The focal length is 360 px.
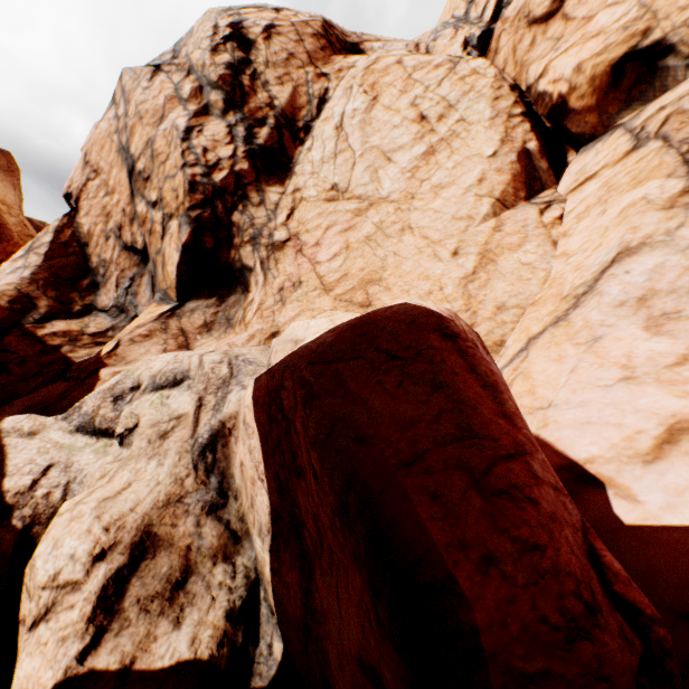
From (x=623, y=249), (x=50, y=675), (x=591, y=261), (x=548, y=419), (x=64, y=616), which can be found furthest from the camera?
(x=591, y=261)

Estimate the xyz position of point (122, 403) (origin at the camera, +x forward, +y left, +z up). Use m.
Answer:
(7.75, 4.85, -1.28)

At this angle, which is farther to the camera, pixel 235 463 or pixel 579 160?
pixel 579 160

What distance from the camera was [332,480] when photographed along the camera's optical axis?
200 centimetres

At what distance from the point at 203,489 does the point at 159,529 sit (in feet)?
2.09

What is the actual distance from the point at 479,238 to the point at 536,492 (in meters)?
9.68

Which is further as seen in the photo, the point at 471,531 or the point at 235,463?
the point at 235,463

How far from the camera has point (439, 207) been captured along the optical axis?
12.1 m

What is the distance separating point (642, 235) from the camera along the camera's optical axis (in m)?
7.27

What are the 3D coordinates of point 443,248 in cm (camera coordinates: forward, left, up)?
(1075, -295, 286)

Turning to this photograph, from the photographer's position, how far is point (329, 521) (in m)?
2.11

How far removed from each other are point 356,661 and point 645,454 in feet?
13.5

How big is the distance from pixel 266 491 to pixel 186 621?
175 centimetres

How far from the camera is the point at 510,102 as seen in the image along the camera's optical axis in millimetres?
13790

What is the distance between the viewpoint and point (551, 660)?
1503 mm

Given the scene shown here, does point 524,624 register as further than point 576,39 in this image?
No

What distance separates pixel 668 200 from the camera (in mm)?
7455

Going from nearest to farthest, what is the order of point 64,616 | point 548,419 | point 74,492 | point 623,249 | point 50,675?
point 50,675 → point 64,616 → point 548,419 → point 74,492 → point 623,249

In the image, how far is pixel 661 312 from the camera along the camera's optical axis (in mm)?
6355

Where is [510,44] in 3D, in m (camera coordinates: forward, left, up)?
(15.68, -7.18, 13.01)

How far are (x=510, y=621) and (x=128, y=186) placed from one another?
2208cm

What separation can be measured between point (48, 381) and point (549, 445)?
1677 centimetres

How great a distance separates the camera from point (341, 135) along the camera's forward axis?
15900 millimetres
